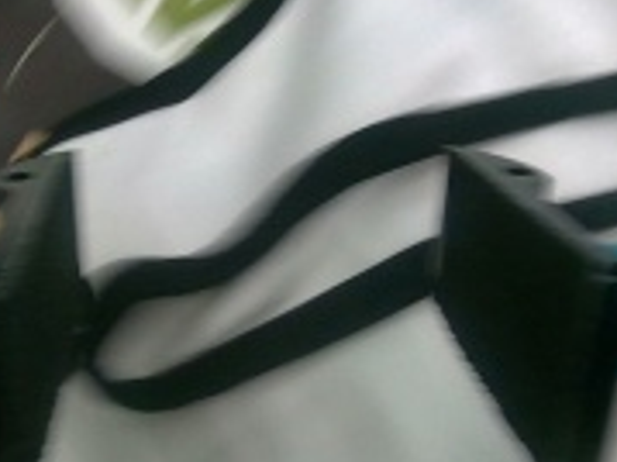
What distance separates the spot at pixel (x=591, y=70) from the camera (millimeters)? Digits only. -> 158
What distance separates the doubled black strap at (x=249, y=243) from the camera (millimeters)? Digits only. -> 138
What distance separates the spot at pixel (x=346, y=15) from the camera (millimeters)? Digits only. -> 170
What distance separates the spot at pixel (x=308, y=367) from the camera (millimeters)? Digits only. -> 126
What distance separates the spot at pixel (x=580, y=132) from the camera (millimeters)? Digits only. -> 150
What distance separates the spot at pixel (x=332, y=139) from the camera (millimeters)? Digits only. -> 150
